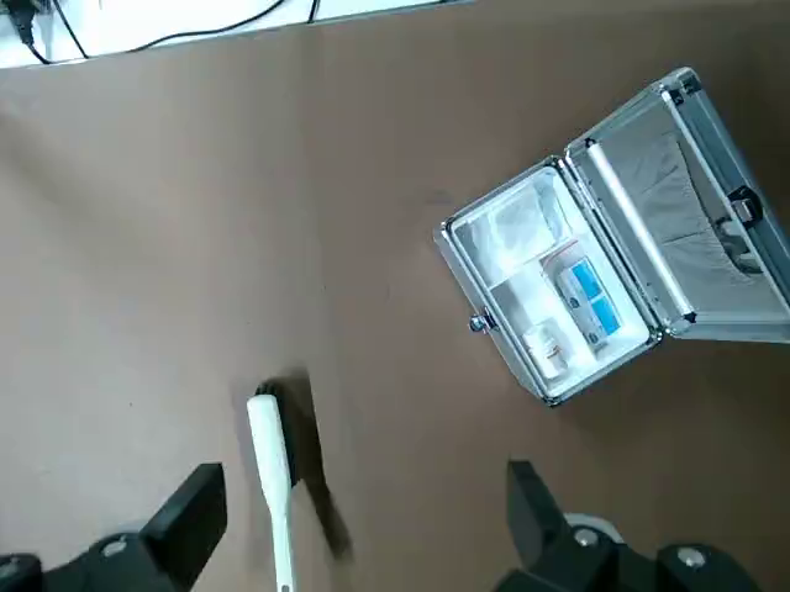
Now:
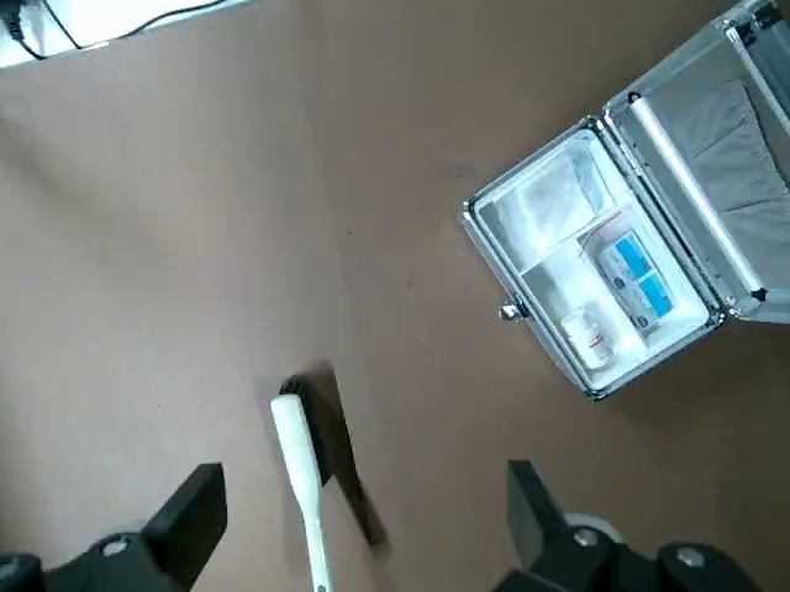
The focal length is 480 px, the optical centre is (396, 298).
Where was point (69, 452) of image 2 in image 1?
[30, 449]
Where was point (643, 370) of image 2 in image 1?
[594, 380]
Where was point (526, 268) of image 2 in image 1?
[494, 284]
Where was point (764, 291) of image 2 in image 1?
[694, 314]
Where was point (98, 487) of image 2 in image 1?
[56, 487]
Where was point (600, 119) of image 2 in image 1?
[562, 158]
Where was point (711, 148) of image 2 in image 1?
[652, 188]
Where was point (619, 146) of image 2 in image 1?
[576, 182]
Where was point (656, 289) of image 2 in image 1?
[605, 309]
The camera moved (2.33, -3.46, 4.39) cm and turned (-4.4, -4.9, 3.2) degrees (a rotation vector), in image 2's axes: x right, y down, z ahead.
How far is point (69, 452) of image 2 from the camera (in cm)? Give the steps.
Same point in image 1: (30, 449)
Lens distortion: small
Corrected for the turn = (30, 449) rotated by (4.4, 4.9, -3.2) degrees = (105, 419)
Disparity in x = 105 − 69 = 36 px
Pixels from centre = 105 − 396 = -291 px
Depth = (focal length × move right − pixels from centre × move ahead) / disparity = (480 × 2.33 − (-291) × 4.39) / 36 = (1118.4 − (-1277.49)) / 36 = 2395.89 / 36 = 66.6 cm
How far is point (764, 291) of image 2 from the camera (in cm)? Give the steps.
Same point in image 1: (694, 314)
Lens distortion: small
Corrected for the turn = (694, 314) rotated by (4.4, 4.9, -3.2) degrees = (754, 258)
Disparity in y = 258 − 291 = -33 px
Pixels from centre = 258 − 298 = -40 px
Depth = (focal length × move down − pixels from centre × move ahead) / disparity = (480 × (-3.46) − (-40) × 4.39) / (-33) = (-1660.8 − (-175.6)) / (-33) = -1485.2 / (-33) = 45.0 cm
